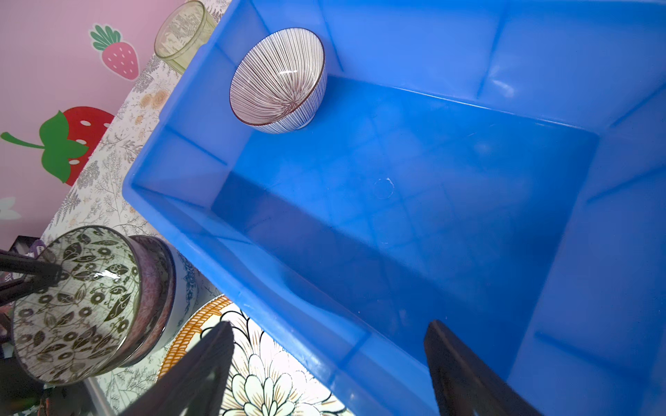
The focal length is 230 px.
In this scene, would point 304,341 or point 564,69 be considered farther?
point 564,69

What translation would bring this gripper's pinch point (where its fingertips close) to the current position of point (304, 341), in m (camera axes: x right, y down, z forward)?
(-0.012, 0.020, 0.032)

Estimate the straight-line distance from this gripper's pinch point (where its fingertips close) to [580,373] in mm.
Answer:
126

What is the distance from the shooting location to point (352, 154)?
0.834 ft

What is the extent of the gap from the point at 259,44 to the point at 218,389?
11.65 inches

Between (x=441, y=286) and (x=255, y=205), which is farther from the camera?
(x=255, y=205)

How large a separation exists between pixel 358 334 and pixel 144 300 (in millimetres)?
181

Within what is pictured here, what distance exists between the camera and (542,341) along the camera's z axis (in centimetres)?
14.9

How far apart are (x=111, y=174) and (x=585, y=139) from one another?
642 mm

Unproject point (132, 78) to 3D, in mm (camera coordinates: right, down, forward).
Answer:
(-447, -264, 532)

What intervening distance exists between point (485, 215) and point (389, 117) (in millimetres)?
128

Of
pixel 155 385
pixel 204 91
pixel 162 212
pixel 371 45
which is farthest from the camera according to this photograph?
pixel 204 91

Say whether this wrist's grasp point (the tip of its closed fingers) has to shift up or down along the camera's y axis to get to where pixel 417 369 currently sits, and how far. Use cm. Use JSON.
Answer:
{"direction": "down", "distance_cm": 6.4}

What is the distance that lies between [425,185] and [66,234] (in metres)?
0.35

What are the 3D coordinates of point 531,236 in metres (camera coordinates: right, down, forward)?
(0.156, 0.025, 0.179)

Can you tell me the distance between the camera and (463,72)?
198mm

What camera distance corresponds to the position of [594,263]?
134 mm

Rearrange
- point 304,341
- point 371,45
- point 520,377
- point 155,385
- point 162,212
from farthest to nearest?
point 371,45, point 162,212, point 520,377, point 304,341, point 155,385

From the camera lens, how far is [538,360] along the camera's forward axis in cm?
14.6

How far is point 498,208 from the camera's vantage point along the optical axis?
0.19 metres

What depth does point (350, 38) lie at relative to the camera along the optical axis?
0.751ft

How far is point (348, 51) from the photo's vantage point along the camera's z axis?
0.804 ft

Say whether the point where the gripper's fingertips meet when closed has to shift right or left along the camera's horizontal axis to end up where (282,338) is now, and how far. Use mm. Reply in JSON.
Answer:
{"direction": "left", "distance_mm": 25}

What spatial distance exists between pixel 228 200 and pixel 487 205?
0.28 m

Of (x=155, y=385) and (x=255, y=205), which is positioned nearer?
(x=155, y=385)

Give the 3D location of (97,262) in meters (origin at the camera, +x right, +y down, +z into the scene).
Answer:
(-0.241, 0.059, 0.243)

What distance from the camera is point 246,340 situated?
0.739ft
